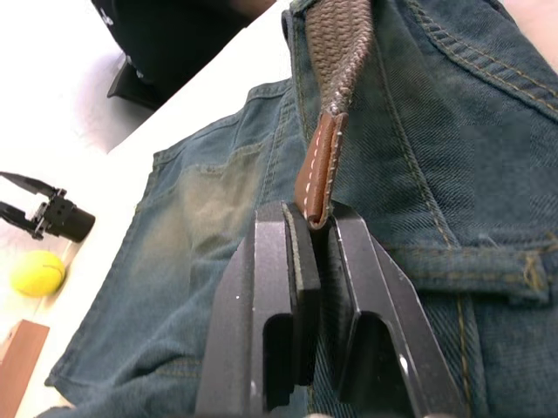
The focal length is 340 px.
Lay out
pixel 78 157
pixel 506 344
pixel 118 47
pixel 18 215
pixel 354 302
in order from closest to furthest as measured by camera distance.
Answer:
1. pixel 354 302
2. pixel 506 344
3. pixel 18 215
4. pixel 78 157
5. pixel 118 47

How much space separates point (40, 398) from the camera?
0.337 meters

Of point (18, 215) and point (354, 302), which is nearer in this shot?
point (354, 302)

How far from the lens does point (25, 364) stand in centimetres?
38.6

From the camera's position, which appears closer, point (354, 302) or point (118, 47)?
point (354, 302)

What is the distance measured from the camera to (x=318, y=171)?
0.251 feet

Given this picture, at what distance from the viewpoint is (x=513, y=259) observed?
0.302ft

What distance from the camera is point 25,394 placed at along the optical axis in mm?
369

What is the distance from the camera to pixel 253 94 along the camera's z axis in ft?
1.092

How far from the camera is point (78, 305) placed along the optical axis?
1.339 ft

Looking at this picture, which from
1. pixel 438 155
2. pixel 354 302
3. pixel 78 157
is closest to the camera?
pixel 354 302

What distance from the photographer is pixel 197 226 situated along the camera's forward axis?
0.278m

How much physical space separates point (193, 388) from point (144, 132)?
641 millimetres

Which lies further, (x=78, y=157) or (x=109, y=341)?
(x=78, y=157)

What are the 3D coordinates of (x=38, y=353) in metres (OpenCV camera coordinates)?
(-0.279, 0.170, 0.399)

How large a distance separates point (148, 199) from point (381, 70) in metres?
0.321

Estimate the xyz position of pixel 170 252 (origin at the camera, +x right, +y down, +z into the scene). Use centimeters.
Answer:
(-9.2, 3.8, 29.6)

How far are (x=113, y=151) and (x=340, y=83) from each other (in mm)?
755

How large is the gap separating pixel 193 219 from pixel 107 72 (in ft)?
2.281

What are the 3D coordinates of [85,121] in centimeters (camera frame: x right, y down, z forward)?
(-40.4, -18.3, 72.1)

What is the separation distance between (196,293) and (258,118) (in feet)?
0.553

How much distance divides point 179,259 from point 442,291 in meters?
0.216

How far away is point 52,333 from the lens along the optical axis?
409 mm
